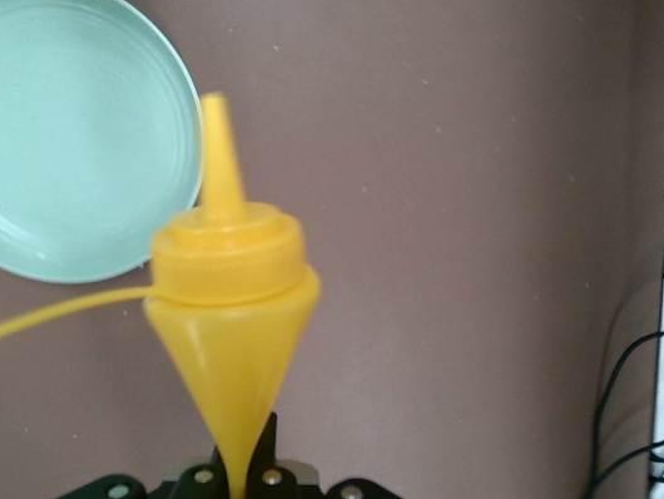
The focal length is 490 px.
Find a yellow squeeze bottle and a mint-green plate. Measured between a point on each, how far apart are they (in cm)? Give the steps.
Yellow squeeze bottle: at (229, 306), depth ≈ 11.0 cm
Mint-green plate: at (46, 104), depth ≈ 33.4 cm
Difference across the image ≈ 19.4 cm
Depth difference = 33.4 - 11.0 = 22.4 cm
Straight-line distance = √(difference across the image² + depth difference²) = √(19.4² + 22.4²) = 29.6 cm
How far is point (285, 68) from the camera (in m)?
0.348
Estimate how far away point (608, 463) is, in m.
0.483
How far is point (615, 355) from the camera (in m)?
0.447
